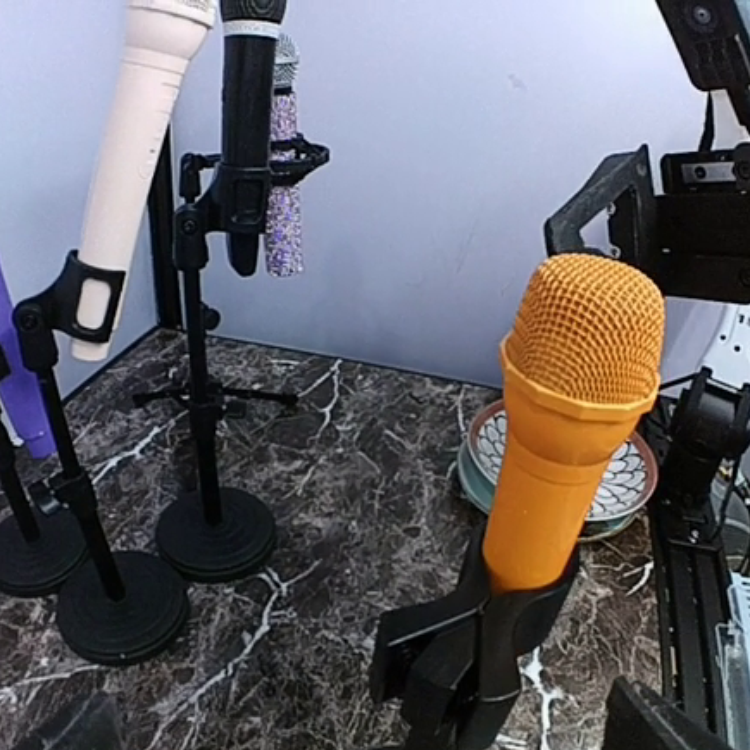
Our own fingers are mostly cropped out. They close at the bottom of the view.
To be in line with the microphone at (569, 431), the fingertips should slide 57 mm right.
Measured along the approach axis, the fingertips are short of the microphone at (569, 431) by 77 mm.
